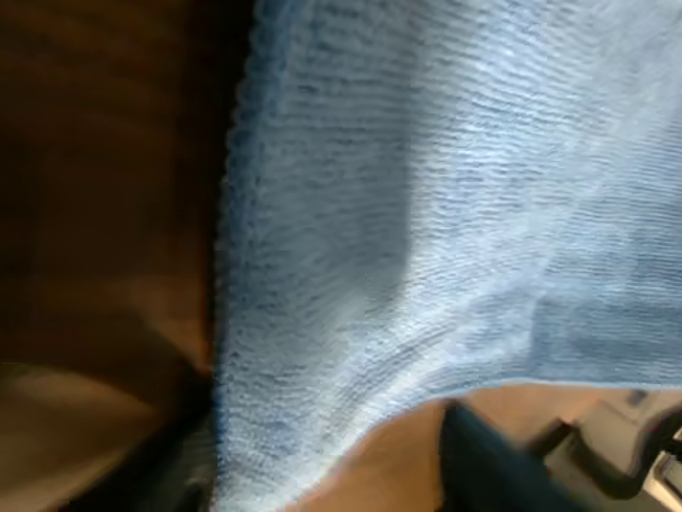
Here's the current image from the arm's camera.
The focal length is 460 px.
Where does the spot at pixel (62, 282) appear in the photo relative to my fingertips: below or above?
The spot at pixel (62, 282) appears above the fingertips in the photo.
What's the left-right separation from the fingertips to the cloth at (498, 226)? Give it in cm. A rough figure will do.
Roughly 5 cm to the right.
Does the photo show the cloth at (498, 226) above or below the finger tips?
The cloth at (498, 226) appears above the finger tips in the photo.
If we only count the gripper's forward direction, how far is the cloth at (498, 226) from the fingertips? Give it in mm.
The cloth at (498, 226) is 48 mm ahead.
